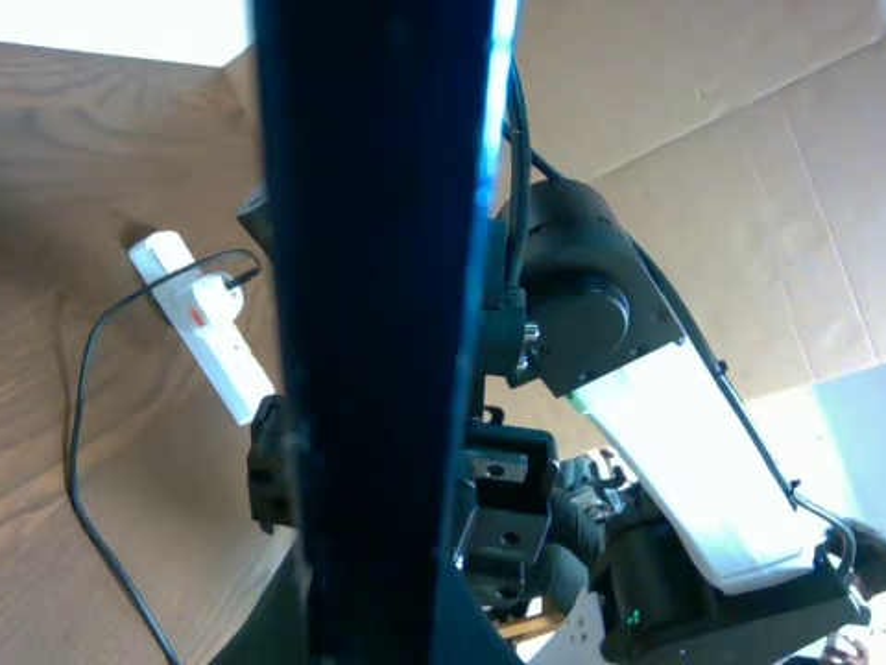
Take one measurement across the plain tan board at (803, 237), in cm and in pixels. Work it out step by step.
Real size ~ 38.9 cm
Endpoints: (741, 110), (866, 365)
Size in the image = sqrt((866 - 741)**2 + (365 - 110)**2) = 284 px
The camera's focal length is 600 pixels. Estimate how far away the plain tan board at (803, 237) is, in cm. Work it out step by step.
Depth = focal length * real size / size in the image = 600 * 38.9 / 284 = 82.2 cm
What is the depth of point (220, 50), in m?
0.868
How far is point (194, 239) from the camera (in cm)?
67.3
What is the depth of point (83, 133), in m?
0.574
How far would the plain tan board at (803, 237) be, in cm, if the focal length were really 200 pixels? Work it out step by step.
Depth = focal length * real size / size in the image = 200 * 38.9 / 284 = 27.4 cm
